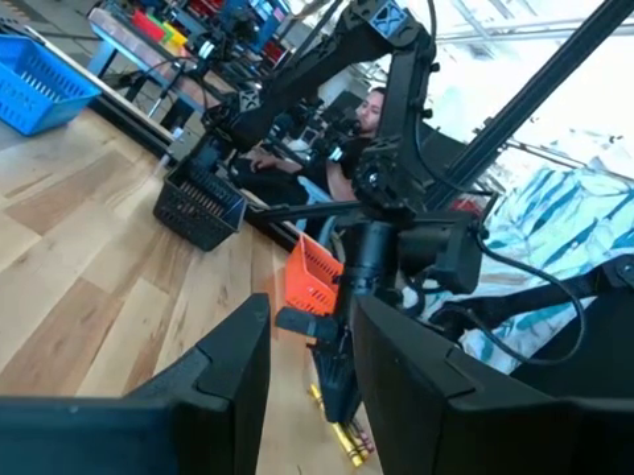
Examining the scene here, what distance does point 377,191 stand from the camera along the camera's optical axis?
44.0 centimetres

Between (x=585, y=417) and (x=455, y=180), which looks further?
(x=455, y=180)

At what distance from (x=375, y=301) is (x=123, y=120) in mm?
706

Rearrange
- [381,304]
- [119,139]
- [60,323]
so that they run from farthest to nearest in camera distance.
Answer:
[119,139]
[60,323]
[381,304]

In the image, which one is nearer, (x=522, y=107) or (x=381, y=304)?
(x=381, y=304)

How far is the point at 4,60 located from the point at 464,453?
2.119 ft

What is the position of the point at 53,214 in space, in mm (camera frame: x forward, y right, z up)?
(384, -251, 22)

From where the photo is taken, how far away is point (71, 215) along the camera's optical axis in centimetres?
40.4

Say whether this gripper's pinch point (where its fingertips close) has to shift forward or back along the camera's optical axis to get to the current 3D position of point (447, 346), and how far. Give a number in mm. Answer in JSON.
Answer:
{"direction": "back", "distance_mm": 34}

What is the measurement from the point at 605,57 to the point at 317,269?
346.3 cm

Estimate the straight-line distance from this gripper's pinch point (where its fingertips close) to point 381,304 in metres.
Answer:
0.019

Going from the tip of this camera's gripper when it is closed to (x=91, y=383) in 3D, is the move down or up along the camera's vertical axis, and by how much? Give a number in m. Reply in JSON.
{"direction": "down", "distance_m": 0.079}

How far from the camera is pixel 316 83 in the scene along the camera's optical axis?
2.096ft

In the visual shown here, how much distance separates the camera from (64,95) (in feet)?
1.853

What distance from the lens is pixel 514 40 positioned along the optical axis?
3.862 metres

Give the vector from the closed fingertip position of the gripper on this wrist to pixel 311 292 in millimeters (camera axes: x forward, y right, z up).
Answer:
(492, -10, -57)

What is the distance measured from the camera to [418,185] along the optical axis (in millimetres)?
483

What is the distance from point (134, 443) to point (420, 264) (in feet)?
1.312

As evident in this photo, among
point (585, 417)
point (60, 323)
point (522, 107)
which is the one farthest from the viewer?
point (522, 107)

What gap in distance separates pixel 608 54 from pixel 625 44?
0.339 feet

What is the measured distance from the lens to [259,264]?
0.646m

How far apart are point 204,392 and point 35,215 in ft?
1.285

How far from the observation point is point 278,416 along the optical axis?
39.4 cm

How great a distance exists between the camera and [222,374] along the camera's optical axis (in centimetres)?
6.2

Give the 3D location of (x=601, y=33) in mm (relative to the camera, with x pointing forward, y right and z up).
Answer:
(684, 428, 309)

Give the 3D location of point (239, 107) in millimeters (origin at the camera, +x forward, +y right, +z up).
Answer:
(680, -125, 209)

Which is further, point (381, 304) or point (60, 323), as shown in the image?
point (60, 323)
